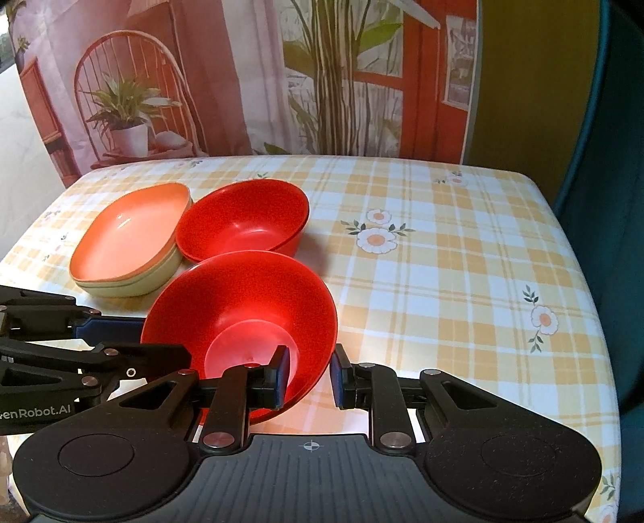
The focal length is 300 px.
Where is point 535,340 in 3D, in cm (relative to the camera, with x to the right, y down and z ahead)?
(18.9, 5.0, 19.7)

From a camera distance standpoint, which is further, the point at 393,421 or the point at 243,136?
the point at 243,136

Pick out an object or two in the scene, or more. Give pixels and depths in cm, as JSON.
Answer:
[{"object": "table", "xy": [442, 261], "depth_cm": 26.6}]

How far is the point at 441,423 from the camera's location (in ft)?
0.206

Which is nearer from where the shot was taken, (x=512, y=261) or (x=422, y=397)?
(x=422, y=397)

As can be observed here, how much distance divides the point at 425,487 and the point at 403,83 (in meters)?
0.490

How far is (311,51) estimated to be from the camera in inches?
14.72

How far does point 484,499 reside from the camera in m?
0.034

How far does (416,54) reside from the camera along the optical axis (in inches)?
12.93

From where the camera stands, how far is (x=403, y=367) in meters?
0.204

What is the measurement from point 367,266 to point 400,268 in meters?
0.031

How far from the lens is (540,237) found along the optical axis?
27.4cm

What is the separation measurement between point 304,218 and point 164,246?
130 mm

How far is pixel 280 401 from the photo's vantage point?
0.319 ft

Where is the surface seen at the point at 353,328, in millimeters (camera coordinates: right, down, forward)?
(33, 36, 232)

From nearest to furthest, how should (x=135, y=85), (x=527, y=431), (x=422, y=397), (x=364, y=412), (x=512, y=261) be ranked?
1. (x=527, y=431)
2. (x=422, y=397)
3. (x=364, y=412)
4. (x=512, y=261)
5. (x=135, y=85)

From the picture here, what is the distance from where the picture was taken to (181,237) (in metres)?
0.259

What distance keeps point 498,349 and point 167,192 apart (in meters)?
0.382
